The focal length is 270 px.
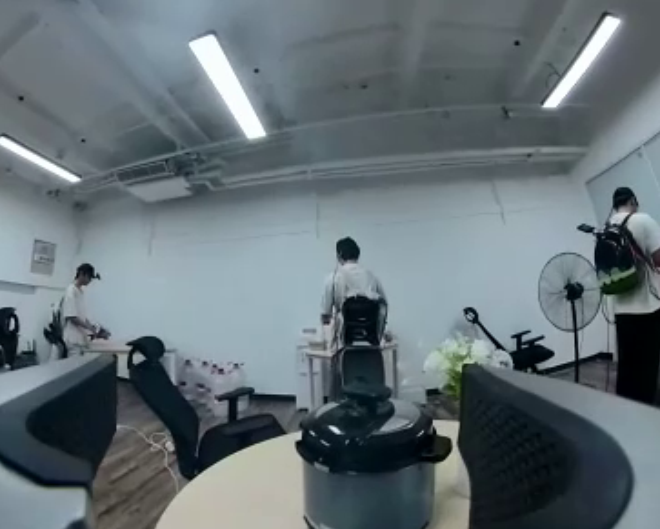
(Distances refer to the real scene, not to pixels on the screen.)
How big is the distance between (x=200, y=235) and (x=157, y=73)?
223.3cm

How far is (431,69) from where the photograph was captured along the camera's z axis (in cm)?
288.3

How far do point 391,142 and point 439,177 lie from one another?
31.92 inches

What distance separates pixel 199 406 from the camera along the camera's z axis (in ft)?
9.635

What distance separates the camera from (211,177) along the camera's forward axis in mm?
3146

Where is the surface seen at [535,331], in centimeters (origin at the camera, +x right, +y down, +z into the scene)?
(262.5, 88.4, 317.7)

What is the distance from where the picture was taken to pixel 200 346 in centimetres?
340.2

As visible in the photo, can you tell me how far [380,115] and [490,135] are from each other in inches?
79.24

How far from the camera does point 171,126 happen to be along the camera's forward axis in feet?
9.669

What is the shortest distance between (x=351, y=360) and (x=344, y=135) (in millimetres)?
3069

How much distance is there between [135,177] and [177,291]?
172.0 centimetres

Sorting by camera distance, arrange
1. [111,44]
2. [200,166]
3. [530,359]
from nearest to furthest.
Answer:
[111,44], [530,359], [200,166]

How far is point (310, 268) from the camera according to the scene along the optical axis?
11.478 feet

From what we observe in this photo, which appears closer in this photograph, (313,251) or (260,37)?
(260,37)

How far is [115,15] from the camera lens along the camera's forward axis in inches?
55.53

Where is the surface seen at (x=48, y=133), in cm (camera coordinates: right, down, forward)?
(-386.3, -177.1, 234.9)

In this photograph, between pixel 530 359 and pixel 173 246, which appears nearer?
pixel 530 359

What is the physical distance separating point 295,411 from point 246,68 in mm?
3851

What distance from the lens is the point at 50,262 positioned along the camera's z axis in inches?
127.57

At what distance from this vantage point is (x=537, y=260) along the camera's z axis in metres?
3.305

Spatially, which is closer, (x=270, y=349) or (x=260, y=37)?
(x=260, y=37)

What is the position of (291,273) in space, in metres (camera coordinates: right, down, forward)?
(-0.484, 0.119, 3.497)

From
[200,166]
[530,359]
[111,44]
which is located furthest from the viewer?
[200,166]
